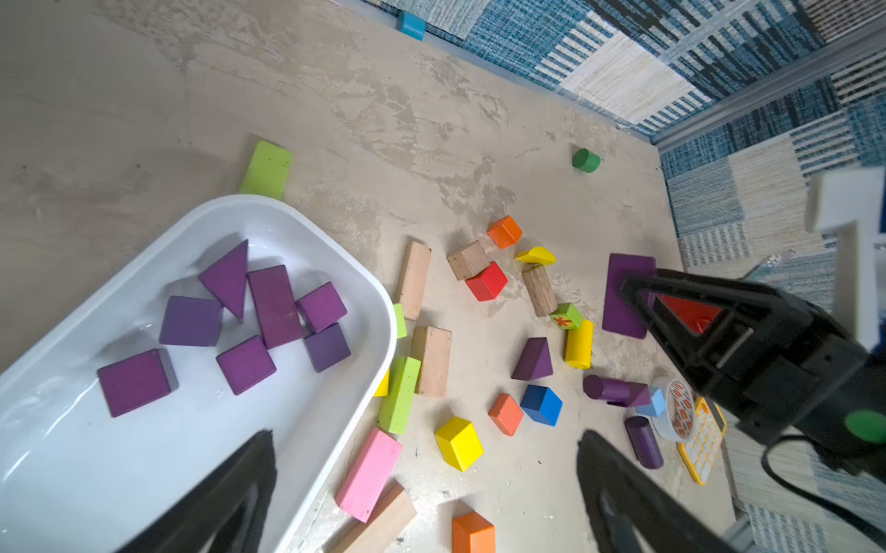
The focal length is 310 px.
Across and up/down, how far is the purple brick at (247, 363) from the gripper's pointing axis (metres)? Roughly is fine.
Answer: To line the gripper up with the purple brick at (247, 363) in its own frame, it should move 0.13 metres to the left and 0.07 metres down.
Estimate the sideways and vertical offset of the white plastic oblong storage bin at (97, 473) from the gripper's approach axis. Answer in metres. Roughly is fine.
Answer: It's 0.21 metres to the left and 0.11 metres down.
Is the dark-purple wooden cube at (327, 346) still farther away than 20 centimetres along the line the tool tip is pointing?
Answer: No
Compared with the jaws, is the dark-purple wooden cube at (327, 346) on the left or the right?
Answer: That's left.
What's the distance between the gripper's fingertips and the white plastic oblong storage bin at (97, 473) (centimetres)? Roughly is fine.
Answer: I estimate 24 centimetres.
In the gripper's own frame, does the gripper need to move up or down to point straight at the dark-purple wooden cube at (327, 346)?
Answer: In the gripper's frame, pointing straight at the dark-purple wooden cube at (327, 346) requires the gripper to move down.
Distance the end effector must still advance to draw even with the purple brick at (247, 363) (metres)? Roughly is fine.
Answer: 0.10 metres ahead.
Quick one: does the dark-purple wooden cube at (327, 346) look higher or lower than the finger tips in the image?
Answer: In the image, the dark-purple wooden cube at (327, 346) appears higher than the finger tips.
